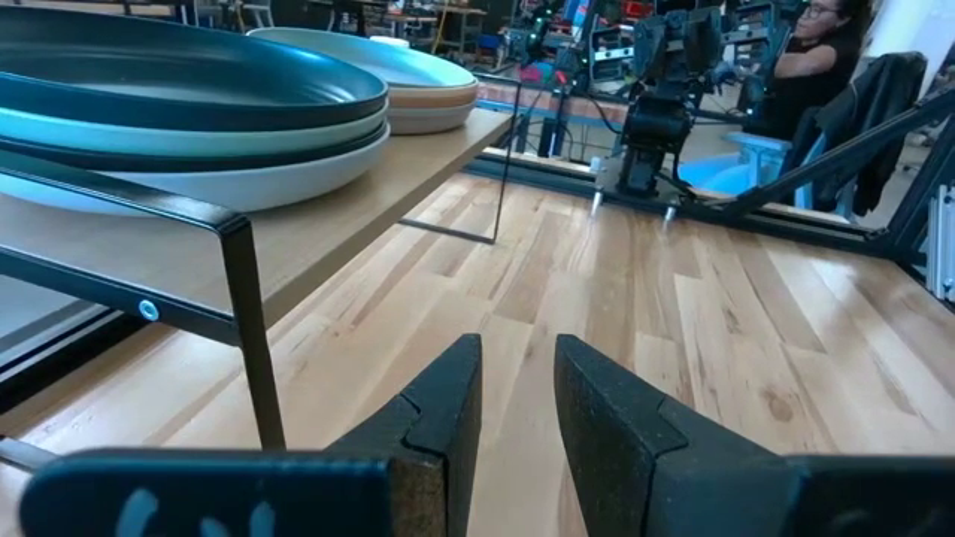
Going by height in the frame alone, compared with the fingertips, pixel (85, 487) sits lower.
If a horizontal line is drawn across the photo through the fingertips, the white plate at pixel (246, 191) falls above it.
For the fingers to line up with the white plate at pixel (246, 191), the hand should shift 10 centimeters to the left.
